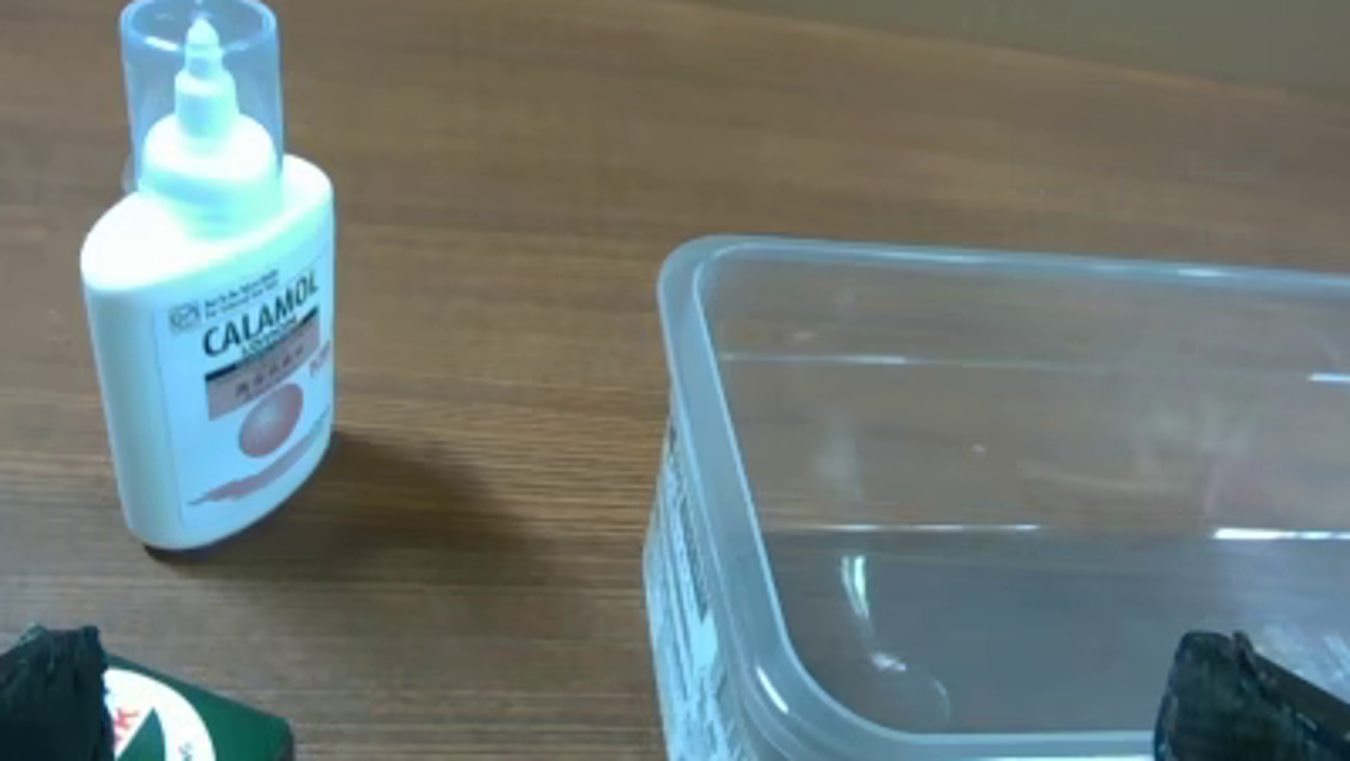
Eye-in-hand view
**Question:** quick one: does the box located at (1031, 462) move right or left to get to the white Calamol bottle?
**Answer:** left

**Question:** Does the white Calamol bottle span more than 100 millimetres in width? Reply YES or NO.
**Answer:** NO

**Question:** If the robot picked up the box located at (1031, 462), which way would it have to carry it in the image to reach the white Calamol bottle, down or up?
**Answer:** up

